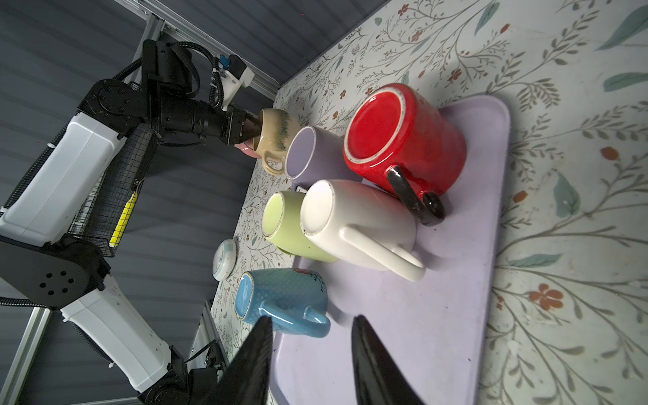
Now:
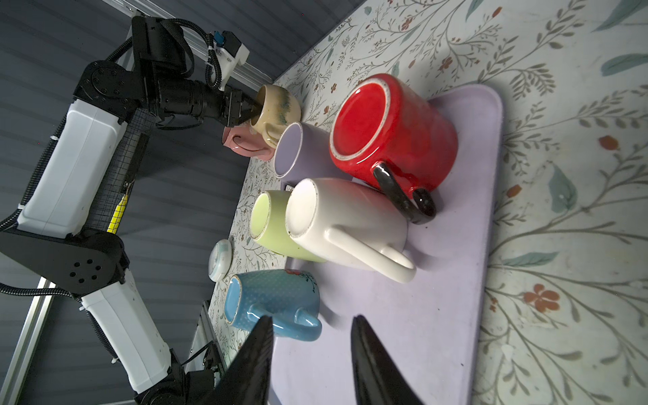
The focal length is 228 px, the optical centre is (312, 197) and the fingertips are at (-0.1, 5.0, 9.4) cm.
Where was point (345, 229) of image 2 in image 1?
[359, 228]
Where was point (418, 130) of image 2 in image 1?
[430, 137]
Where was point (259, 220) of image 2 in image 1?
[272, 219]
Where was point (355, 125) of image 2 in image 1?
[370, 130]
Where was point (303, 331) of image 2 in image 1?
[312, 327]
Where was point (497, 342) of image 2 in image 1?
[503, 338]
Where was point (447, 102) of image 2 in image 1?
[456, 111]
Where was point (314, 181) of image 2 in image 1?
[330, 182]
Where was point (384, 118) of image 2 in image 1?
[399, 125]
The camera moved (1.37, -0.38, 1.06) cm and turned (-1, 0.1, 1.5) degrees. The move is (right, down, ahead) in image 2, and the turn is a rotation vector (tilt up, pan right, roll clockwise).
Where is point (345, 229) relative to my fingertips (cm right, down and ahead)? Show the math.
Same point in image 1: (359, 228)
Lens distortion: small
Corrected for the turn = (359, 228) rotated by (1, -0.1, -1.5) degrees = (359, 223)
Disparity in x = 359 - 345 = 14 px
Pixels from centre = 359 - 312 = 47 px
Depth = (focal length * move right - pixels from centre * move ahead) / disparity = (228 * 1.37 - 47 * 1.06) / 14 = (312.36 - 49.82) / 14 = 262.54 / 14 = 18.8 cm
Right of the camera = (x - centre x) * depth / focal length = (345 - 312) * 18.8 / 228 = 2.7 cm
Down from the camera = (y - centre y) * depth / focal length = (229 - 197) * 18.8 / 228 = 2.6 cm
From the fingertips = (right, down, depth) - fingertips = (2.7, 2.6, 18.8) - (-0.1, 5.0, 9.4) = (2.8, -2.4, 9.4) cm
Would closing now pinch that exact spot? no
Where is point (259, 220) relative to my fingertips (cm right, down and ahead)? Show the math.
Same point in image 1: (272, 219)
Lens distortion: small
Corrected for the turn = (272, 219) rotated by (1, -0.1, -1.5) degrees = (272, 216)
Disparity in x = 272 - 259 = 13 px
Pixels from centre = 272 - 312 = -40 px
Depth = (focal length * move right - pixels from centre * move ahead) / disparity = (228 * 1.37 - (-40) * 1.06) / 13 = (312.36 - (-42.4)) / 13 = 354.76 / 13 = 27.3 cm
Right of the camera: about -6.4 cm
Down from the camera: about 2.6 cm
From the fingertips = (right, down, depth) - fingertips = (-6.4, 2.6, 27.3) - (-0.1, 5.0, 9.4) = (-6.3, -2.4, 17.9) cm
Would closing now pinch that exact spot? no
